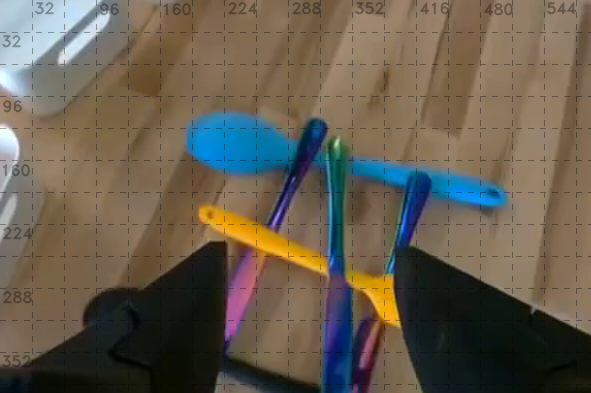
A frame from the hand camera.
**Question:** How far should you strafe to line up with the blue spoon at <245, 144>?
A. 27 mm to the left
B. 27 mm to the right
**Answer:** A. 27 mm to the left

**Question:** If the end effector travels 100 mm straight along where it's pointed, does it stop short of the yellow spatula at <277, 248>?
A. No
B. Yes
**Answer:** B. Yes

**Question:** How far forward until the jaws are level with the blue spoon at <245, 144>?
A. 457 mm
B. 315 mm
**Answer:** B. 315 mm

